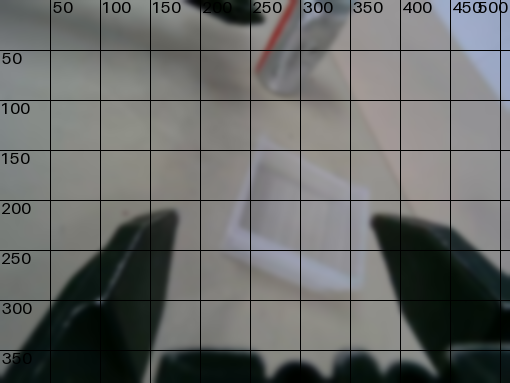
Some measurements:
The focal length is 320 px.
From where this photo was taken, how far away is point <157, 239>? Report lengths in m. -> 0.084 m
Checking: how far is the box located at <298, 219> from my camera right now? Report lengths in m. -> 0.278 m
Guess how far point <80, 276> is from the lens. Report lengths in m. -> 0.063 m
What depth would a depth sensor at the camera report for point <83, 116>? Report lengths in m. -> 0.244 m
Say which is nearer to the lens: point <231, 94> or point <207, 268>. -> point <207, 268>
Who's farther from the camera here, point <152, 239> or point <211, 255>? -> point <211, 255>
